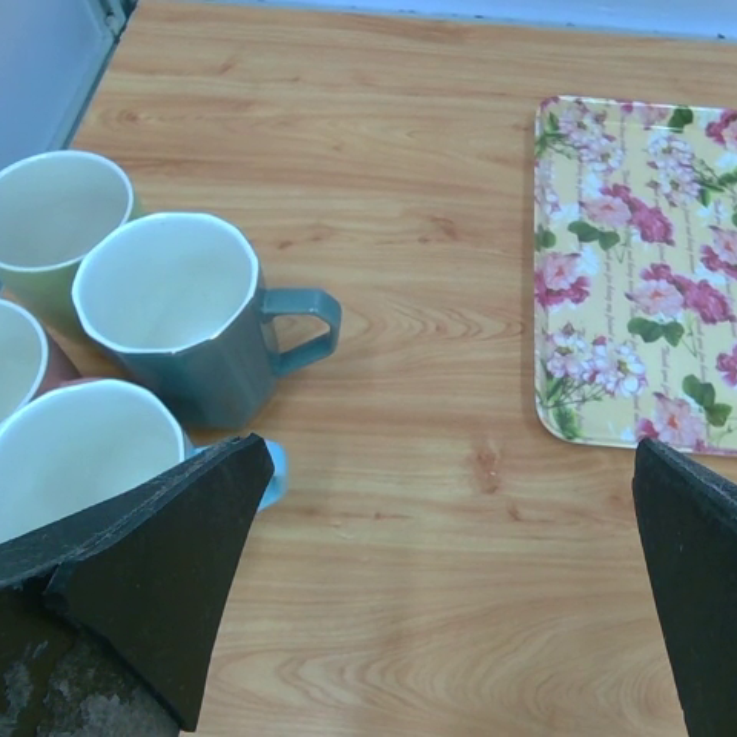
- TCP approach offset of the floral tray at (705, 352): 19.9 centimetres.
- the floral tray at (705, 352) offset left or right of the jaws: Right: 16.6 centimetres.
